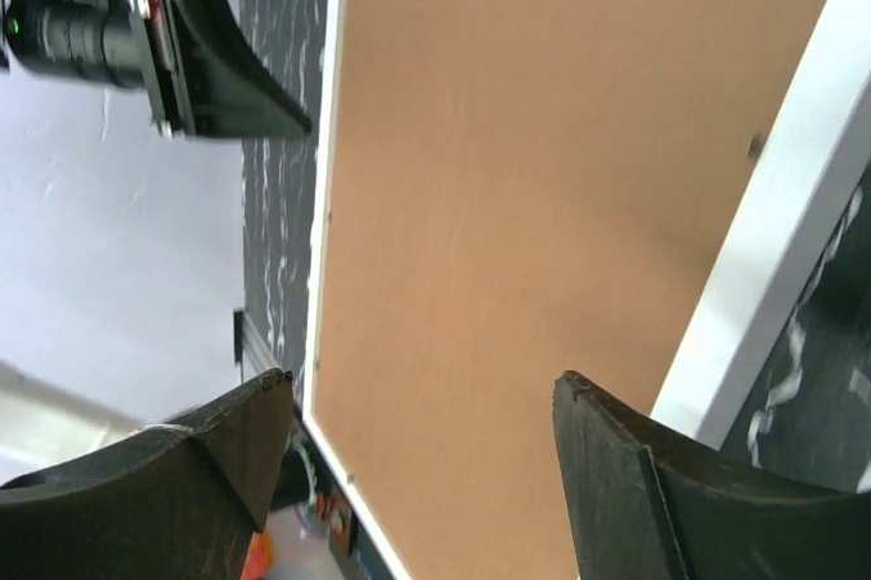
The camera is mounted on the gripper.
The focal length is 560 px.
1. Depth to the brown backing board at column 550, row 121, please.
About 236 millimetres.
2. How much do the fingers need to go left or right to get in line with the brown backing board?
Right: 53 millimetres.
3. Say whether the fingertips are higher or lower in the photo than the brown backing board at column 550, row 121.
Lower.
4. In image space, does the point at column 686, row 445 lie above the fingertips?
No.
